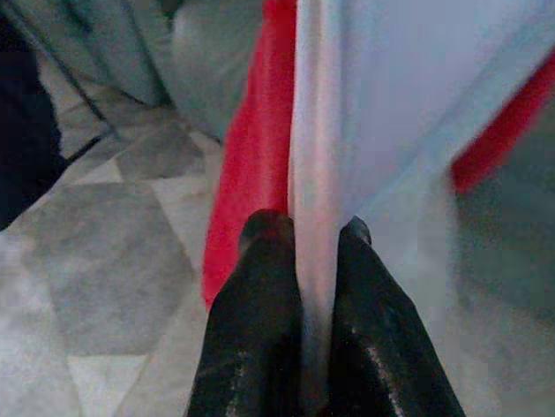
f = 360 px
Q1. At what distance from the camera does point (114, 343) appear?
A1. 0.652 metres

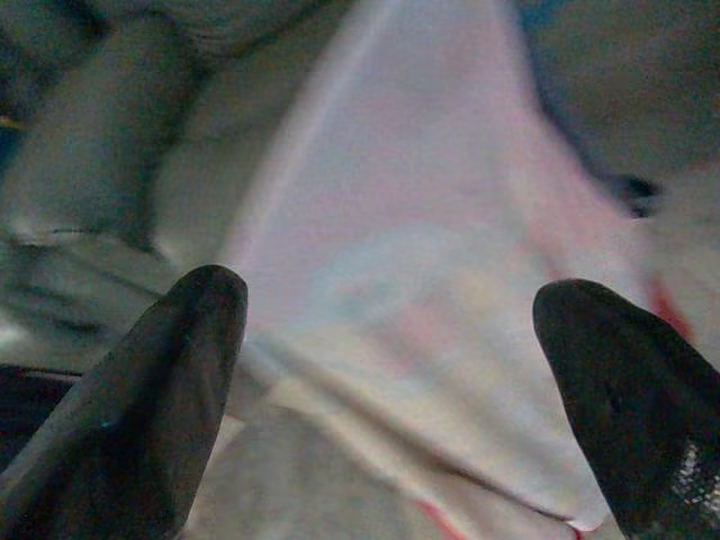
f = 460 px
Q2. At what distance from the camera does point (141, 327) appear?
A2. 0.070 metres

